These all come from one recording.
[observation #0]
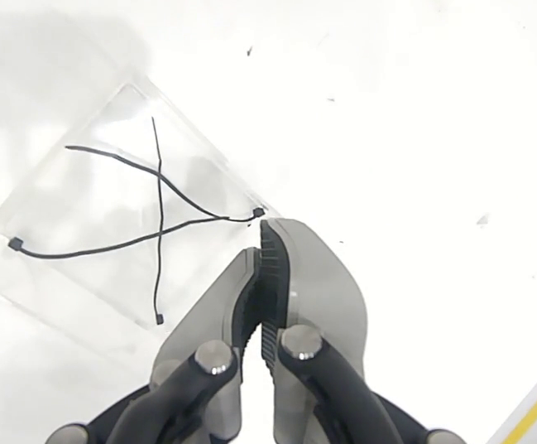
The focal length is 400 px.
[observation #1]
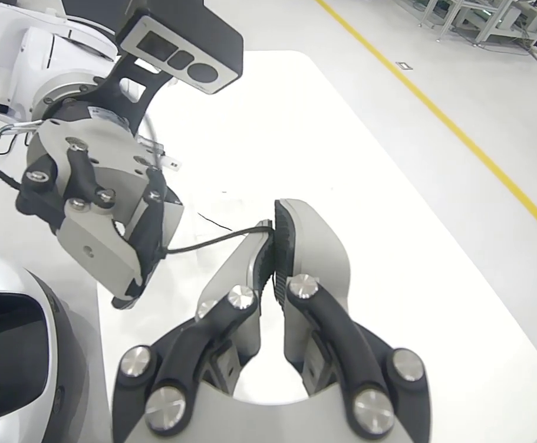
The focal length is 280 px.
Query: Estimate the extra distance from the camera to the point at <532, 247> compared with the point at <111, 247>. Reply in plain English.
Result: The camera's distance to the point at <532, 247> is greater than its distance to the point at <111, 247> by 143.9 centimetres.
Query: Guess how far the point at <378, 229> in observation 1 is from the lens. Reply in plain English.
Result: Relative to the camera, the point at <378, 229> in observation 1 sits at a depth of 51.9 centimetres.
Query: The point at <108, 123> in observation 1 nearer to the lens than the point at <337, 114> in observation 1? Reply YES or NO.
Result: YES
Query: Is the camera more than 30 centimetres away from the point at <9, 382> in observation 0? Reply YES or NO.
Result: NO
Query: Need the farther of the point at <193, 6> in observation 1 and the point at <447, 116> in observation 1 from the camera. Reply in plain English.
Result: When the point at <193, 6> in observation 1 and the point at <447, 116> in observation 1 are compared by camera distance, the farther is the point at <447, 116> in observation 1.
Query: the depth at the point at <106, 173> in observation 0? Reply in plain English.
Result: The range from the camera to the point at <106, 173> in observation 0 is 17.5 centimetres.
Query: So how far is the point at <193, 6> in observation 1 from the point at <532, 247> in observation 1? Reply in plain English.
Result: The distance from the point at <193, 6> in observation 1 to the point at <532, 247> in observation 1 is 213.5 centimetres.
